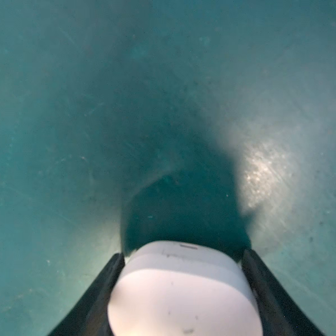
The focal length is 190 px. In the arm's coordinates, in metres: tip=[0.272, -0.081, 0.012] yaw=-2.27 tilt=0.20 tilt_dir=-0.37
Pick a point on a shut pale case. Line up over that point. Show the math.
Shut pale case: at (182, 290)
Going straight down, the gripper lands at: (175, 260)
Gap right in the picture ≈ 0.004 m
Gap up in the picture ≈ 0.008 m (measured in the arm's xy plane; from this camera angle, the point appears below the landing spot)
Picture right, in the arm's axes = (cos(yaw), sin(yaw)) = (cos(-2.27), sin(-2.27)) = (-0.644, -0.765)
Picture up, in the arm's axes = (-sin(yaw), cos(yaw)) = (0.765, -0.644)
Move = gap right · picture right + gap up · picture up = 0.004 · (-0.644, -0.765) + 0.008 · (0.765, -0.644) = (0.004, -0.008) m
New position = tip + move = (0.272, -0.081) + (0.004, -0.008) = (0.276, -0.089) m
Length of the move = √(0.004² + (-0.008)²) = 0.009 m
Lined up already (within 0.02 m)? 0.009 < 0.02, so yes
